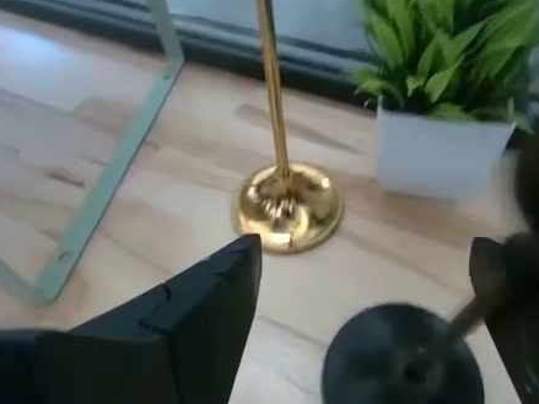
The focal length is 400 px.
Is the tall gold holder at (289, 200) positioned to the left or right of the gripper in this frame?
left

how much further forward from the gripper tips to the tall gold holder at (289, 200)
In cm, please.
11.6

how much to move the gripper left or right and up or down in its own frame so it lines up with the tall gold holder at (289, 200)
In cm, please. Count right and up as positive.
-3.4, -3.4

